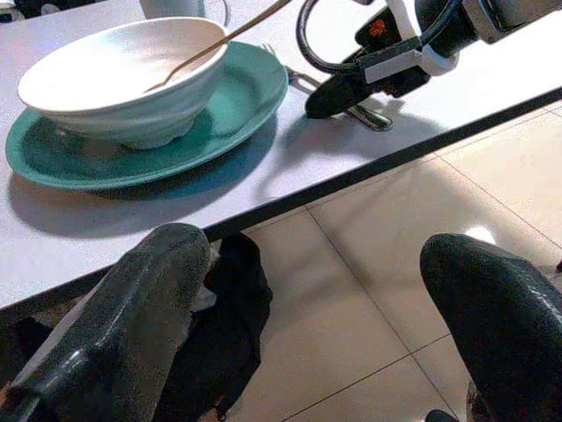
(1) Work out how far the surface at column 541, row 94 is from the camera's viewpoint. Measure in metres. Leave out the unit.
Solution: 0.268
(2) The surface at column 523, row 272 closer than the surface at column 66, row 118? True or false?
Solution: true
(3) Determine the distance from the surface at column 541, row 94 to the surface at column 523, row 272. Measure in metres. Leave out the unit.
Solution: 0.266
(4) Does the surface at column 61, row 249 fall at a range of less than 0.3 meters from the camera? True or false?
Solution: true
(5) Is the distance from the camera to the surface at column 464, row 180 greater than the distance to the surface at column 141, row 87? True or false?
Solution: true
